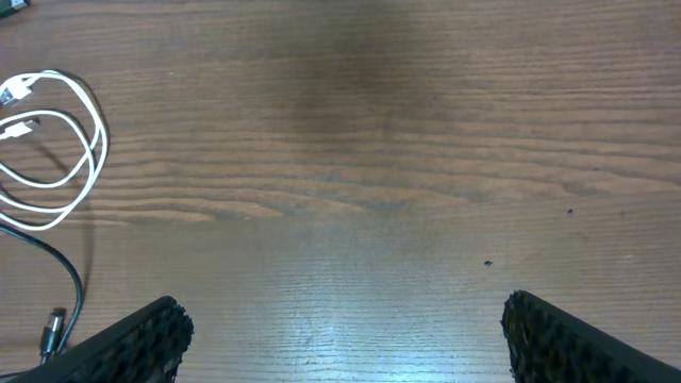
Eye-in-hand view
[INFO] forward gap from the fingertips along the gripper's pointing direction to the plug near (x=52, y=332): 14.1 cm
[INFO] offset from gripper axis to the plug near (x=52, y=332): Left 25.1 cm and down 16.7 cm
